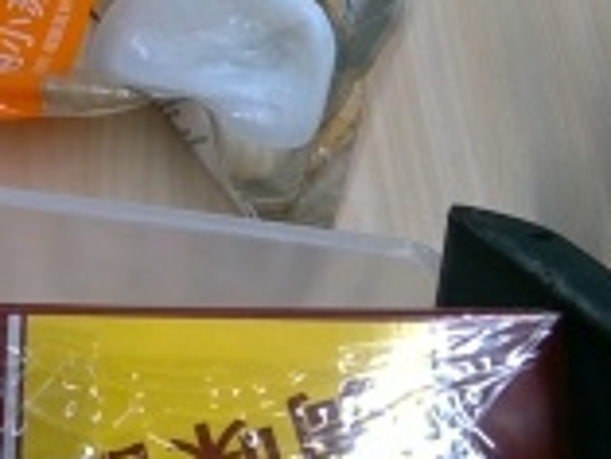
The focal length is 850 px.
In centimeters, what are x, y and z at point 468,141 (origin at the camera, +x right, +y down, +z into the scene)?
(5.5, -3.1, 31.4)

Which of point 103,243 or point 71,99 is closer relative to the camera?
point 103,243

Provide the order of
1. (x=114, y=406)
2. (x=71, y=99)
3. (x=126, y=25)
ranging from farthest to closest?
(x=126, y=25) > (x=71, y=99) > (x=114, y=406)

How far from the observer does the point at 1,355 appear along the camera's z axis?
0.240 feet

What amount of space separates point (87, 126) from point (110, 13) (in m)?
0.040

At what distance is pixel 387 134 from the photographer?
30.9cm

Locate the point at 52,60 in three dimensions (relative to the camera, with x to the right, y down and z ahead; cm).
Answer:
(-8.4, -5.6, 27.0)

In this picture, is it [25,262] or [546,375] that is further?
[25,262]

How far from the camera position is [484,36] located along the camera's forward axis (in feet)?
1.135

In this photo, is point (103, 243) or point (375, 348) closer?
point (375, 348)

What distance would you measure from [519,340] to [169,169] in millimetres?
211

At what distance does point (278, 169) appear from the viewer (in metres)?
0.262

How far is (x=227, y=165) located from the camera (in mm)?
254

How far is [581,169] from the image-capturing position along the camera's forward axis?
31.7 centimetres

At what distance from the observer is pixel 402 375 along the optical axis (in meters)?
0.082

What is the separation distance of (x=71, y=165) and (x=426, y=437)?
219 millimetres

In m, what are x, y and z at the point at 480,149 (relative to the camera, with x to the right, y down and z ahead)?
(0.058, -0.028, 0.313)

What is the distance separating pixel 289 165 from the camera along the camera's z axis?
26.6cm

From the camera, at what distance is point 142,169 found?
0.282 meters

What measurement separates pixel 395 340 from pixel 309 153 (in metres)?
0.198

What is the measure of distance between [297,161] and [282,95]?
0.85 inches

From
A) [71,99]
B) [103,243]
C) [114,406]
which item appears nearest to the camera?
[114,406]
